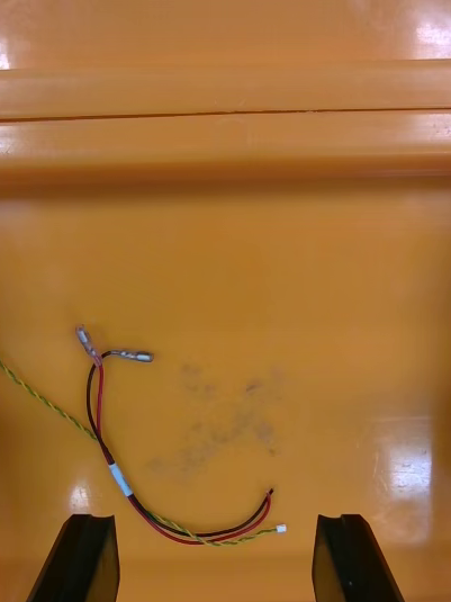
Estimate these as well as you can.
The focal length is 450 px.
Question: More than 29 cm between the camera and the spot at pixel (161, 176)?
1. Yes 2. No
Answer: 2

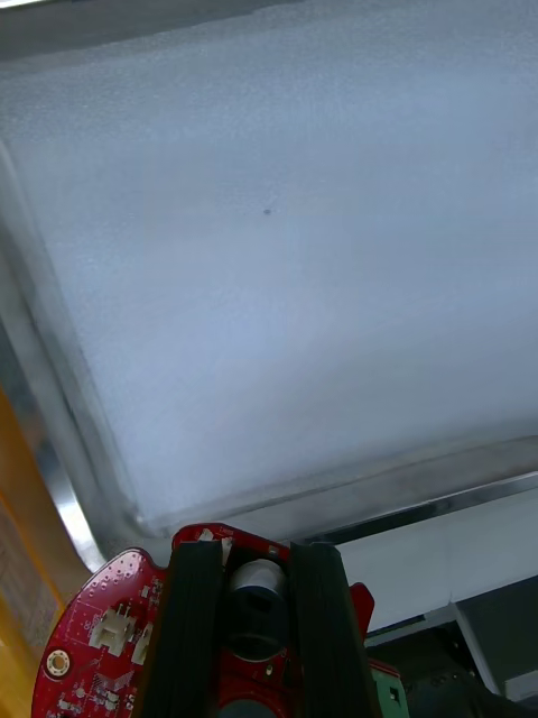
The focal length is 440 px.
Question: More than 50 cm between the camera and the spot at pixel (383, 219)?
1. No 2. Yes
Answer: 1

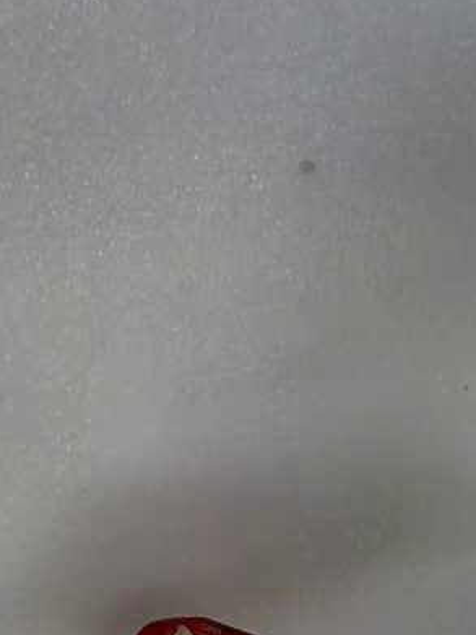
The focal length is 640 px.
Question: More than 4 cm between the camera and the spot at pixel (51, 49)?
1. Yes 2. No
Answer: 1

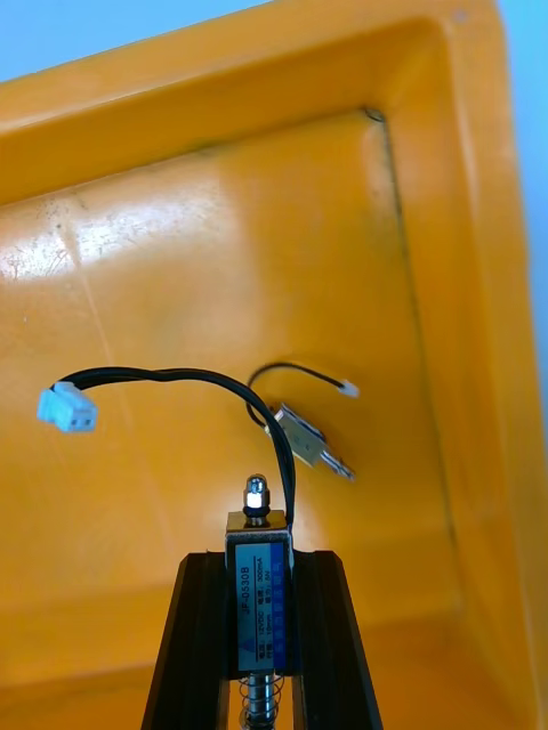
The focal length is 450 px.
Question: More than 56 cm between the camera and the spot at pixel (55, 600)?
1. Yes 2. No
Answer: 2

